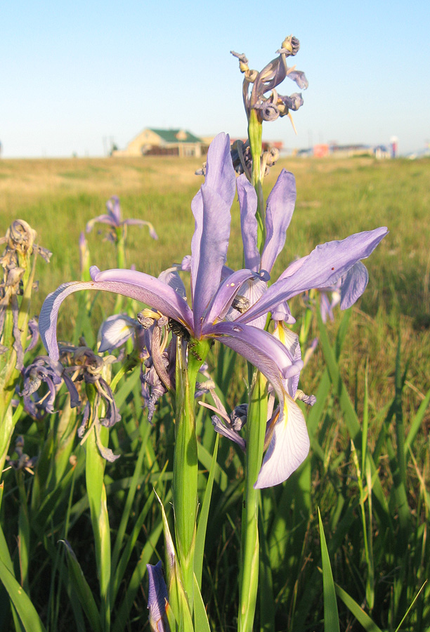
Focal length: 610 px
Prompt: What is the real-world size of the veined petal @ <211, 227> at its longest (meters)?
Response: ~0.066 meters

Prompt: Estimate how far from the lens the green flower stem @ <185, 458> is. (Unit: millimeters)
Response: ~206 millimeters

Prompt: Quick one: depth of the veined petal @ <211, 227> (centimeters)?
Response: ~20.0 centimeters

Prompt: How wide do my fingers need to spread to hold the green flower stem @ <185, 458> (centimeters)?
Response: ~0.7 centimeters

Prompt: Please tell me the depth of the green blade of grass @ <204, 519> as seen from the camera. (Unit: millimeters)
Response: ~238 millimeters

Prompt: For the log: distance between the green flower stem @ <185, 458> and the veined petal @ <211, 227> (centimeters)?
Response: ~7.7 centimeters

